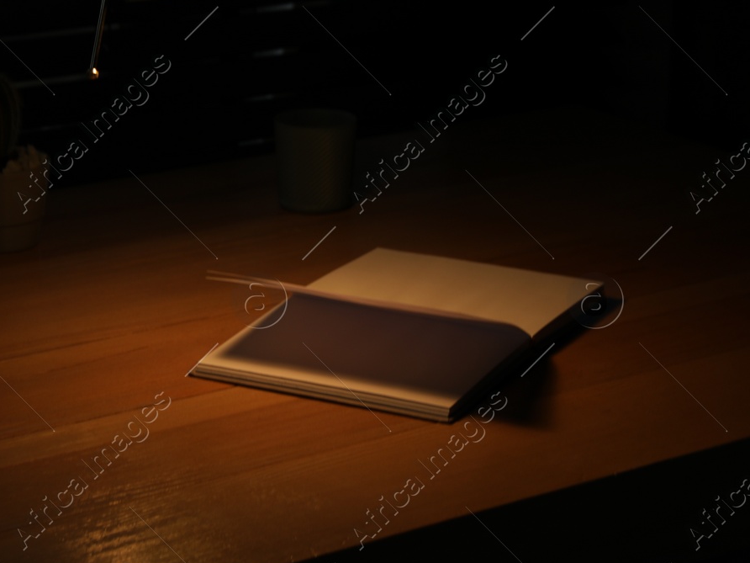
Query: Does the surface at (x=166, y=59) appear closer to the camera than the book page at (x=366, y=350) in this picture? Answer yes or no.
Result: no
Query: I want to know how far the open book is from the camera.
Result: 154 centimeters.
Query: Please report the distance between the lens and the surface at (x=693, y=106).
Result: Roughly 218 centimeters from the viewpoint.
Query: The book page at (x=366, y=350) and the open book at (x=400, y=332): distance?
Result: Close to 4 centimeters.
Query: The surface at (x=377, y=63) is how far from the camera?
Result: Roughly 211 centimeters.
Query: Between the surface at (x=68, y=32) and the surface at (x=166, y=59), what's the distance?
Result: 10 centimeters or so.
